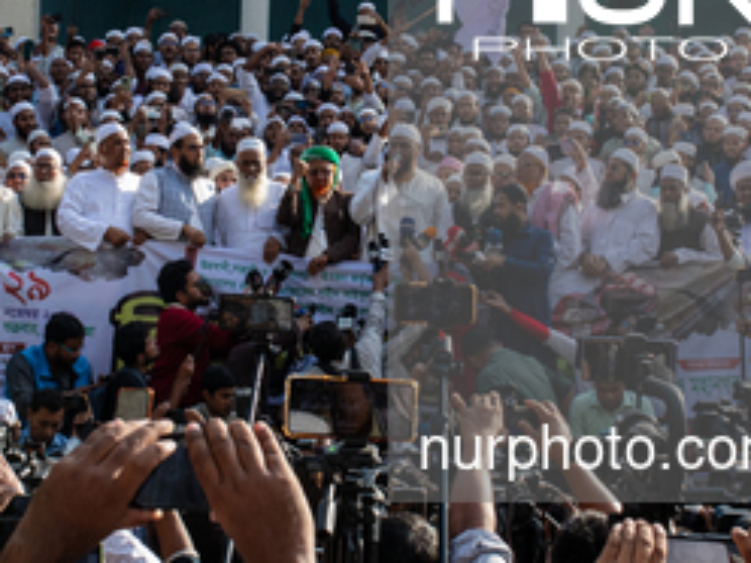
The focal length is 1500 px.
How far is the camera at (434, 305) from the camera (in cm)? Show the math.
Edges: (393, 303), (475, 307)
Physical size ≈ 27.3 cm
Size in pixels = √((475 - 393)² + (307 - 303)²) = 82 px
Depth = focal length · physical size / size in pixels = 1500 · 27.3 / 82 = 499.4 cm
